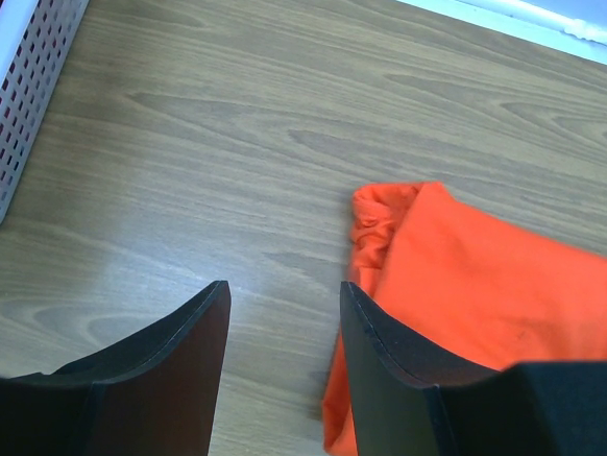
In the comparison between point 398,416 and point 349,207, the closer to the camera is point 398,416.
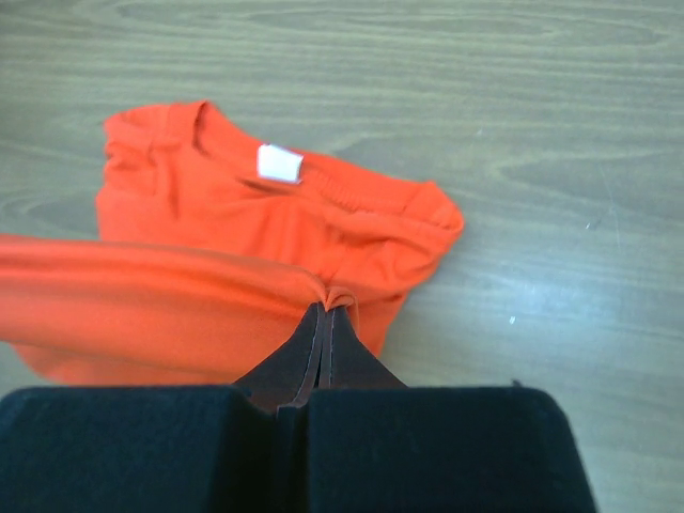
In the comparison between point 182,113 and point 347,369, the closer to the camera is point 347,369.
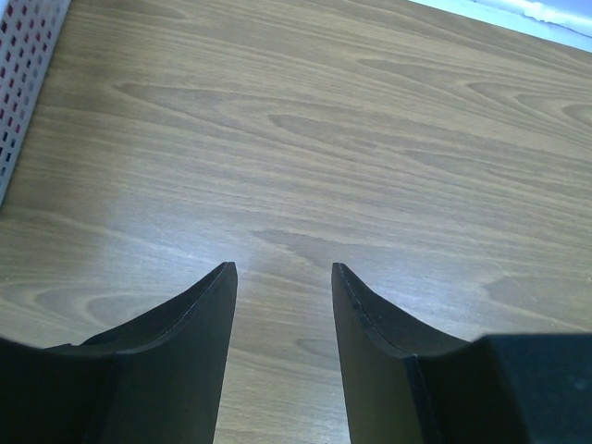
In the comparison between point 485,406 and point 149,280, the closer to the camera is point 485,406.
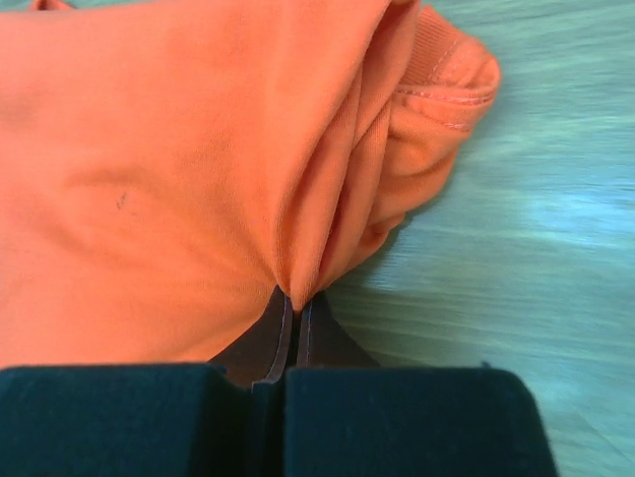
In the comparison between point 273,451 and point 120,215, the closer to the camera is point 273,451.
